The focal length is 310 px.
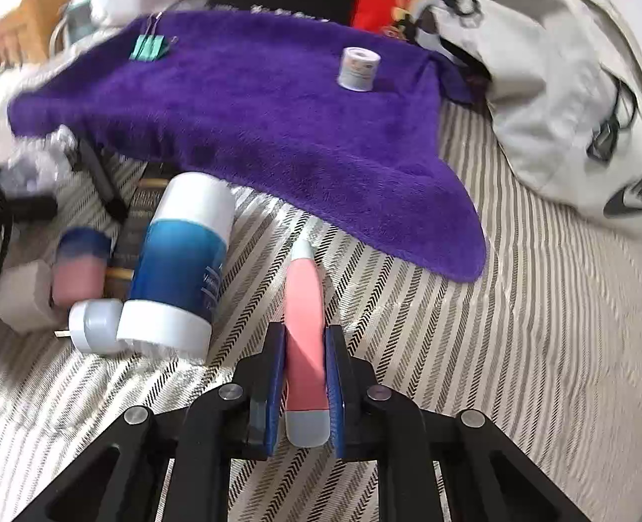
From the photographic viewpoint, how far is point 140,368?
0.108 meters

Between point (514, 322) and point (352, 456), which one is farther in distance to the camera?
point (514, 322)

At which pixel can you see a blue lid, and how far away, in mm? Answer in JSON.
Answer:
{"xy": [79, 265], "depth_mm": 106}

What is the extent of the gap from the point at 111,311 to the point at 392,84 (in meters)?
0.274

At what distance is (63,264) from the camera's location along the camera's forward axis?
107mm

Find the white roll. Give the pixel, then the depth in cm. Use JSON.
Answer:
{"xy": [357, 69], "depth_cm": 20.8}

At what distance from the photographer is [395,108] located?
0.723 feet

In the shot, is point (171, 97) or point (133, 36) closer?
point (171, 97)

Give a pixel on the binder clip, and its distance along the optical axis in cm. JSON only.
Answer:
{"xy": [148, 46], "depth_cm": 22.2}

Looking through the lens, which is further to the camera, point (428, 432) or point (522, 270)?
point (522, 270)

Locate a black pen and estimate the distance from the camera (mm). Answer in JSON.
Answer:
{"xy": [99, 179], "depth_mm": 131}

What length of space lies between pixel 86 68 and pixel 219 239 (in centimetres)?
27.1

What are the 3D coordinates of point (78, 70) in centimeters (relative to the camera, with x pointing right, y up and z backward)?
(-23.2, 18.4, -18.3)

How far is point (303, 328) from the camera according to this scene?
0.116 m

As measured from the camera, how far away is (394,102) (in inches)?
8.83

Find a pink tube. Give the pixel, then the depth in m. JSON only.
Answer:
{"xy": [305, 314], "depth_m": 0.120}

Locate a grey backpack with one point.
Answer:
(563, 88)

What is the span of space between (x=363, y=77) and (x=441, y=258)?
0.162m

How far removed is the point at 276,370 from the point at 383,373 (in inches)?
2.21

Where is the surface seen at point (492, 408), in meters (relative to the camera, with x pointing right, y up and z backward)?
(0.083, -0.071, -0.119)

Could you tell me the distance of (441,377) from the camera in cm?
12.5

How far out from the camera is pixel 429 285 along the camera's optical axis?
5.82 inches

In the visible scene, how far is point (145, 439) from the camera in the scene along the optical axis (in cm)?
5.3
